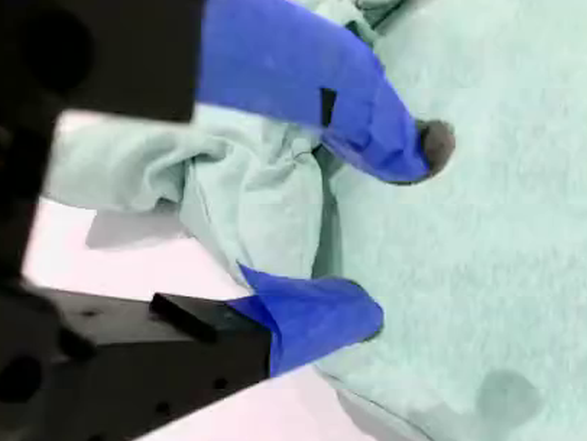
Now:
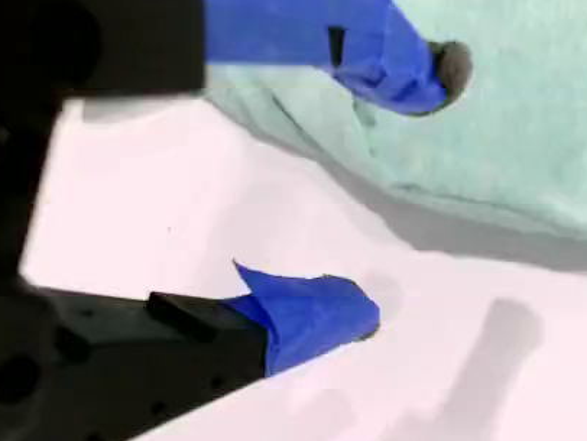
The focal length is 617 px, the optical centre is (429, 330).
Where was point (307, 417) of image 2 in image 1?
out of view
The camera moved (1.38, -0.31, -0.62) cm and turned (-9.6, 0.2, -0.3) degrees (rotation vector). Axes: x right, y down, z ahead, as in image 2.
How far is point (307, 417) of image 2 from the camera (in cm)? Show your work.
In image 1: out of view, so can't triangulate
Depth ~ 16.8 cm
